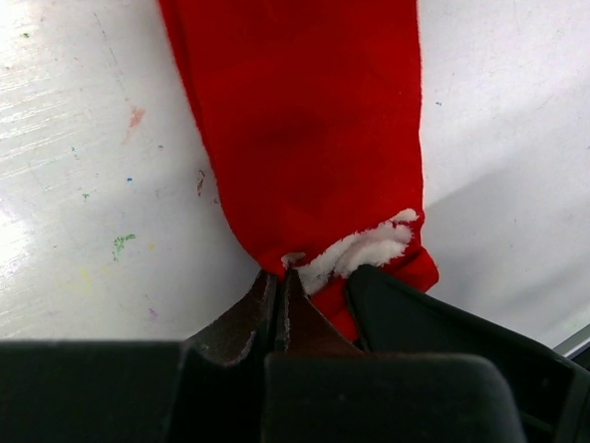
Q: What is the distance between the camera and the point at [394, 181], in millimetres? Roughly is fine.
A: It's roughly 151 millimetres from the lens.
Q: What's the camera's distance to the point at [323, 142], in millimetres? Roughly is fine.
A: The camera is 134 millimetres from the point at [323, 142].
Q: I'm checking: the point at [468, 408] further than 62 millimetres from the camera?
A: Nope.
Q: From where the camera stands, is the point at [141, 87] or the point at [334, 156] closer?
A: It looks like the point at [141, 87] is nearer.
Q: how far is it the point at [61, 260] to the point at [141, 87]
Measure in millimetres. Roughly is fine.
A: Somewhere around 58 millimetres.
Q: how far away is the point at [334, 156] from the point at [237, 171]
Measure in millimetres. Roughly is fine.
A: Around 34 millimetres.
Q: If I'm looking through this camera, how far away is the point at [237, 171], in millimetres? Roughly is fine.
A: Approximately 127 millimetres.
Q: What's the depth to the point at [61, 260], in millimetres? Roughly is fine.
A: Roughly 118 millimetres.
